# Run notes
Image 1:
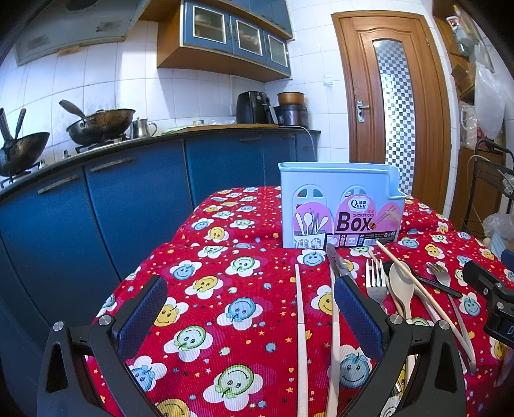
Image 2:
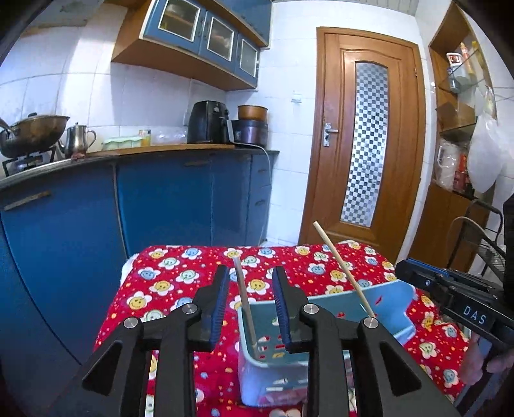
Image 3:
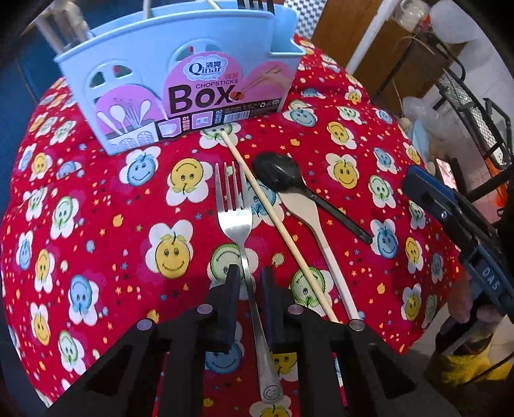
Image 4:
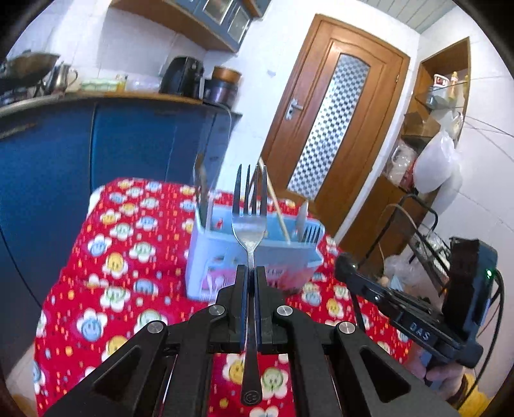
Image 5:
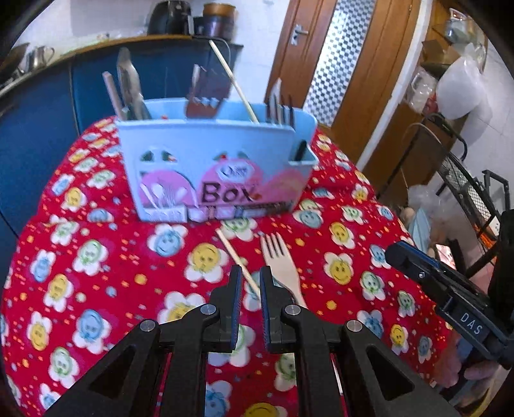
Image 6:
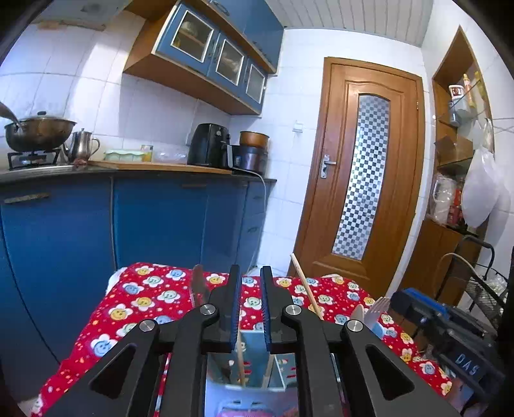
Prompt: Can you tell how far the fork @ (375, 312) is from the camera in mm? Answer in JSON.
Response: {"value_mm": 179}

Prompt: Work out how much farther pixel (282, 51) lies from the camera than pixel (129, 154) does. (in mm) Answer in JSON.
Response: {"value_mm": 481}

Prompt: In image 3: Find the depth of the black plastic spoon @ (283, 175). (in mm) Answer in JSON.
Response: {"value_mm": 144}

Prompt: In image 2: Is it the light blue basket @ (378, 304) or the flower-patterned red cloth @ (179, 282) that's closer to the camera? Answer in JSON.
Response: {"value": "light blue basket"}

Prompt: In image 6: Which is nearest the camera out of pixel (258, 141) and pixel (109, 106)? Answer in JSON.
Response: {"value": "pixel (109, 106)"}

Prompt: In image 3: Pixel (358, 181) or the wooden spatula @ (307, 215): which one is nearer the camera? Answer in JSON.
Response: {"value": "wooden spatula @ (307, 215)"}

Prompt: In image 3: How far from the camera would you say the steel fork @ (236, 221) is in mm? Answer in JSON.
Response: {"value_mm": 136}

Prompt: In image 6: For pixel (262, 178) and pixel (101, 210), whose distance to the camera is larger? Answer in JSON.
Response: {"value": "pixel (262, 178)"}

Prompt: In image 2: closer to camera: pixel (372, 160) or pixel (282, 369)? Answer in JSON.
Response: {"value": "pixel (282, 369)"}

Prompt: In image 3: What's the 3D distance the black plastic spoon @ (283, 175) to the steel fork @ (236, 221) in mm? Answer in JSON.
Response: {"value_mm": 49}

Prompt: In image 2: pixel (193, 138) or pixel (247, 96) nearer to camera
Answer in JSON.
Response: {"value": "pixel (193, 138)"}

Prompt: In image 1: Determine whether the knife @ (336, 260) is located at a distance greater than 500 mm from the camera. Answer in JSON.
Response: {"value": false}

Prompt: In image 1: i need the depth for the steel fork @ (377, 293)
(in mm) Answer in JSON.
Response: {"value_mm": 162}

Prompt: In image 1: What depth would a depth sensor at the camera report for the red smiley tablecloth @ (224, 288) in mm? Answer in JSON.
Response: {"value_mm": 199}

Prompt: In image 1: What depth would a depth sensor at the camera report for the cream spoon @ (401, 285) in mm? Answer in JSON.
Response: {"value_mm": 151}

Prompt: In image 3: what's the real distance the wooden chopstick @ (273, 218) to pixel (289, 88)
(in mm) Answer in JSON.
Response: {"value_mm": 128}

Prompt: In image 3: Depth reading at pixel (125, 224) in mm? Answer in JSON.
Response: {"value_mm": 122}

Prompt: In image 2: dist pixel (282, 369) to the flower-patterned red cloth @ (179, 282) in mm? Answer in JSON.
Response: {"value_mm": 255}

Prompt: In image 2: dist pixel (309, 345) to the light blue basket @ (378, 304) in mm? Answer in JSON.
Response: {"value_mm": 177}

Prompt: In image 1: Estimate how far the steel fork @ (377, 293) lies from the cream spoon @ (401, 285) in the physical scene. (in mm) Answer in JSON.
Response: {"value_mm": 28}

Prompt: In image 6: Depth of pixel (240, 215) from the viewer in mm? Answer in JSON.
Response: {"value_mm": 1238}

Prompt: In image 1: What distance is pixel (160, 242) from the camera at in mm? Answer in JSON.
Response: {"value_mm": 687}

